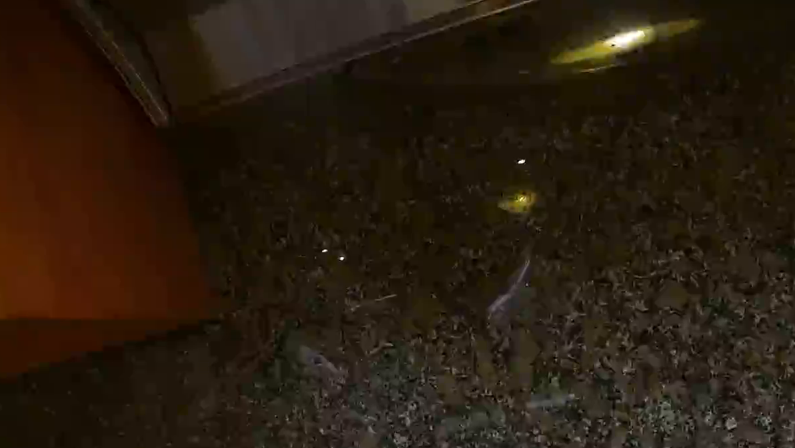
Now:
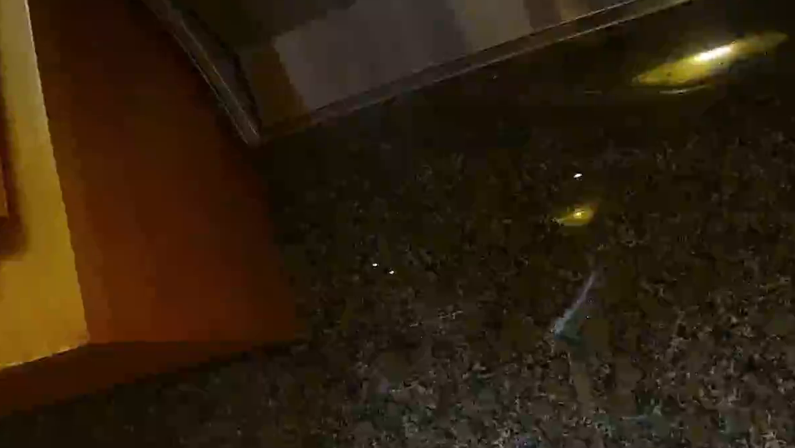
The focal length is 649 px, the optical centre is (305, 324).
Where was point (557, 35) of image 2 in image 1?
[467, 14]
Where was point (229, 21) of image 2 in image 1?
[133, 4]
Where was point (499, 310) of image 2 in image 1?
[404, 287]
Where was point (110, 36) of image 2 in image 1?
[6, 20]
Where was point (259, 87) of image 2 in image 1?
[167, 70]
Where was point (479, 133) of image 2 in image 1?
[384, 115]
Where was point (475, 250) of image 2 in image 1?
[381, 229]
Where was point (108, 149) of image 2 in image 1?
out of view
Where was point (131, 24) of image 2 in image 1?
[30, 8]
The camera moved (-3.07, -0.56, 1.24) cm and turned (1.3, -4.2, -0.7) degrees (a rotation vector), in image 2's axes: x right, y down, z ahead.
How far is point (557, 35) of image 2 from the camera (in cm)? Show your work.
Same point in image 1: (467, 14)
Lens distortion: too large to triangulate
Depth by eye: about 41.5 cm
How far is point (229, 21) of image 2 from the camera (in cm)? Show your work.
Same point in image 1: (133, 4)
Lens distortion: too large to triangulate
Depth by eye: about 42.2 cm
